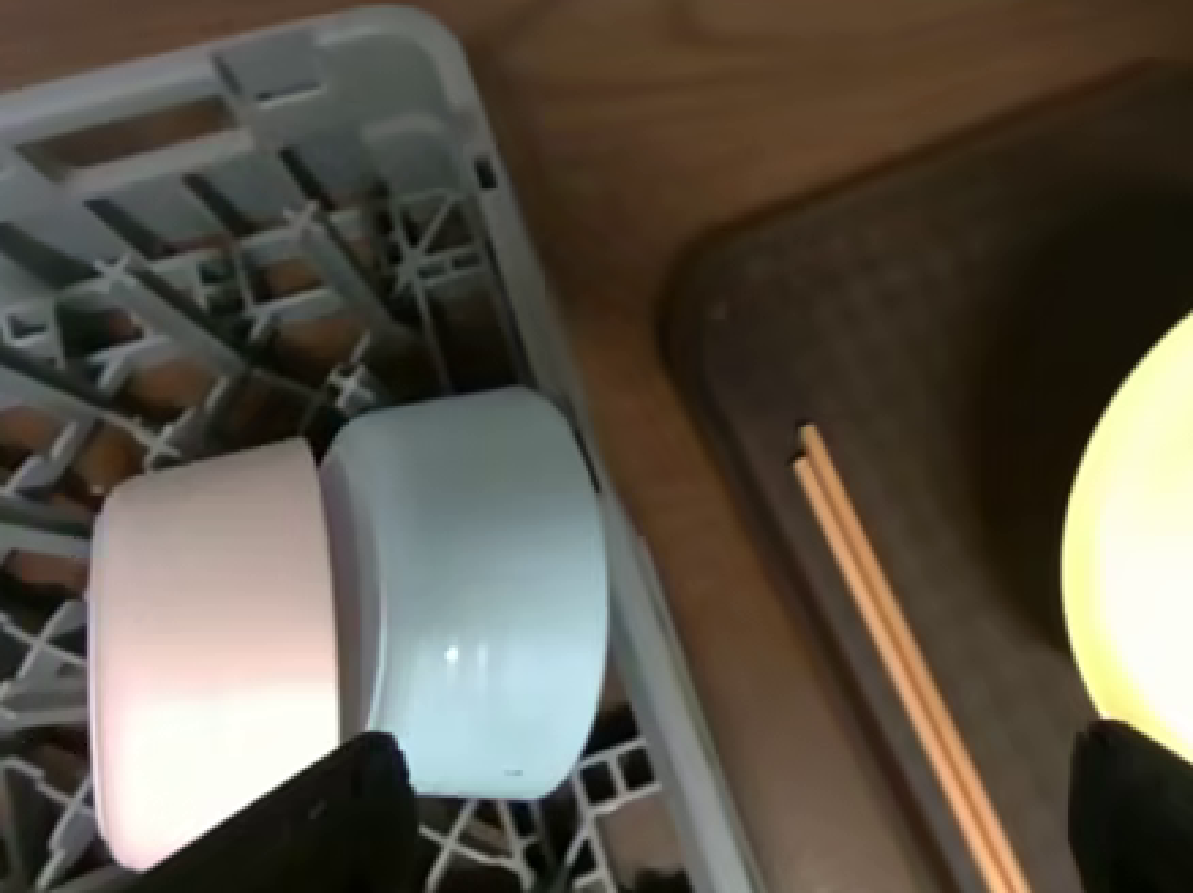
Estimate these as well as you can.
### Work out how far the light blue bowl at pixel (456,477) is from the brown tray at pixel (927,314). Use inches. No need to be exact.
9 inches

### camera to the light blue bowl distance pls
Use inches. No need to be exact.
8 inches

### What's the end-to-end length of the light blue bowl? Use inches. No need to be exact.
4 inches

